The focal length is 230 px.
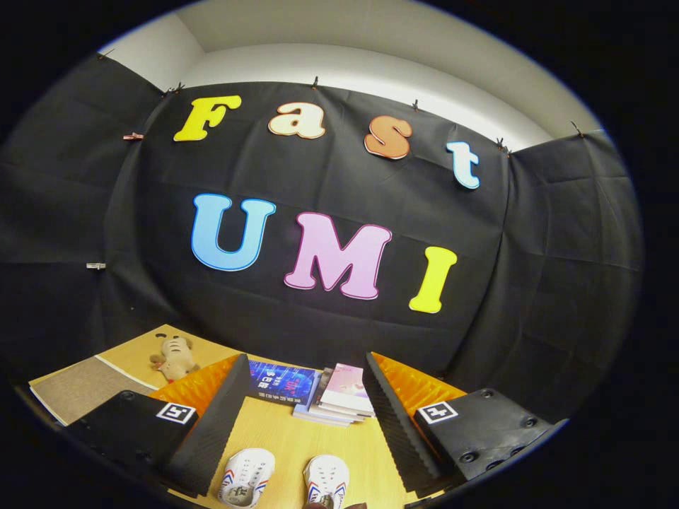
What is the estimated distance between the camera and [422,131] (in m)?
0.924

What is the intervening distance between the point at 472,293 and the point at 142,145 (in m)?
2.060

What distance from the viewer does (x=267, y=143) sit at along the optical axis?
0.914 meters

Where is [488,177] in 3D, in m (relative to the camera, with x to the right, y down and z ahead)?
(0.737, -0.433, 0.904)

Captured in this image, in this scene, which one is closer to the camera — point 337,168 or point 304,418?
point 304,418

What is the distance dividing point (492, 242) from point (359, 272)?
65.8 centimetres

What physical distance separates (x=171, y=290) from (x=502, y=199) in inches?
66.22

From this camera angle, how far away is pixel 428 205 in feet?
2.971

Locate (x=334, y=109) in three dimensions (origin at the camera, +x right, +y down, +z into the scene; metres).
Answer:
(0.004, -0.816, 0.928)

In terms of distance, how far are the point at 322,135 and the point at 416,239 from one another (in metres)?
0.656

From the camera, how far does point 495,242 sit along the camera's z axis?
2.998ft

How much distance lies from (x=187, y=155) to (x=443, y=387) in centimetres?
134.2

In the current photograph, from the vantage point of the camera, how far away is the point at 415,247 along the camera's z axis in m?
0.900

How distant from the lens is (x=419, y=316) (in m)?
0.904

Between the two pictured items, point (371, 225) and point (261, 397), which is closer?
point (261, 397)

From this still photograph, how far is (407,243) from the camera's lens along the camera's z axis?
899 mm

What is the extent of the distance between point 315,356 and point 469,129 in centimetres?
149.9

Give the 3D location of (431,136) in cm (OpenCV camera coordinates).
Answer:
(46.2, -65.1, 92.1)

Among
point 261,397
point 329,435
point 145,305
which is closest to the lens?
point 329,435

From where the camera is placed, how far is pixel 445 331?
92.3cm

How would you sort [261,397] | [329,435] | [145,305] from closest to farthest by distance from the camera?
[329,435] < [261,397] < [145,305]

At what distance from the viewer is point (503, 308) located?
87.5 centimetres

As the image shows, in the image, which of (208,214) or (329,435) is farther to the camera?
(208,214)
